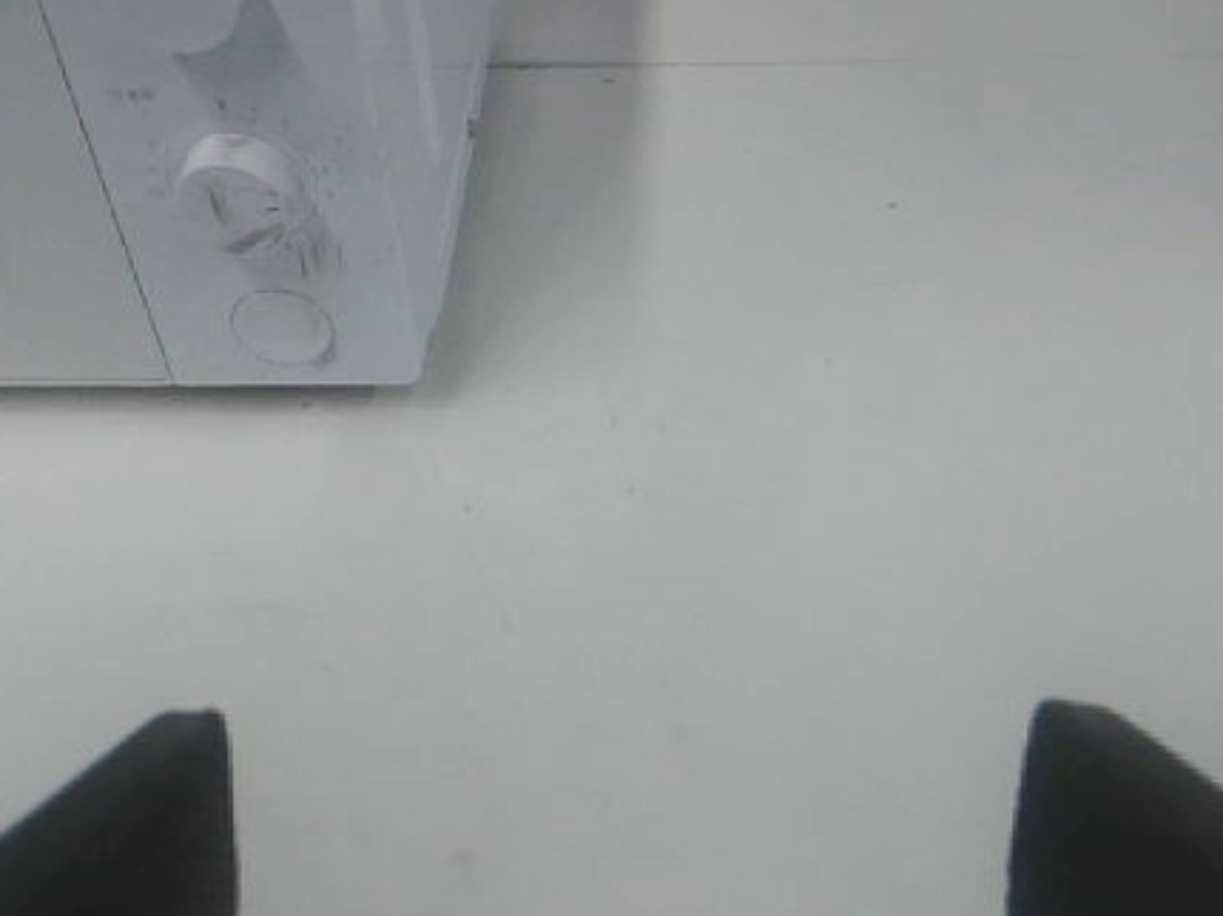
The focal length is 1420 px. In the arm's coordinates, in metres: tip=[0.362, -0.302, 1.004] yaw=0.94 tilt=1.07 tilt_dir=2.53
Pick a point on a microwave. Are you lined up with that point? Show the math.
Microwave: at (98, 98)
Where the gripper would land if it went straight down: below the picture
Offset right in the picture ~ -0.159 m
Offset up in the picture ~ 0.313 m
Picture right, in the arm's axes = (cos(yaw), sin(yaw)) = (cos(0.94), sin(0.94)) = (0.590, 0.808)
Picture up, in the arm's axes = (-sin(yaw), cos(yaw)) = (-0.808, 0.590)
Move = offset right * picture right + offset up * picture up = -0.159 * (0.590, 0.808) + 0.313 * (-0.808, 0.590) = (-0.347, 0.056) m
Target = tip + move = (0.362, -0.302) + (-0.347, 0.056) = (0.015, -0.246) m
Distance to move = sqrt((-0.347)**2 + 0.056**2) = 0.351 m
Lined up (within 0.02 m)? 0.351 >= 0.02, so no
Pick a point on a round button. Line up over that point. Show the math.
Round button: at (282, 325)
Where the gripper would land if it went straight down: below the picture
Offset right in the picture ~ -0.119 m
Offset up in the picture ~ 0.306 m
Picture right, in the arm's axes = (cos(yaw), sin(yaw)) = (cos(0.94), sin(0.94)) = (0.590, 0.808)
Picture up, in the arm's axes = (-sin(yaw), cos(yaw)) = (-0.808, 0.590)
Move = offset right * picture right + offset up * picture up = -0.119 * (0.590, 0.808) + 0.306 * (-0.808, 0.590) = (-0.317, 0.084) m
Target = tip + move = (0.362, -0.302) + (-0.317, 0.084) = (0.045, -0.218) m
Distance to move = sqrt((-0.317)**2 + 0.084**2) = 0.328 m
Lined up to begin with (within 0.02 m)? 0.328 >= 0.02, so no
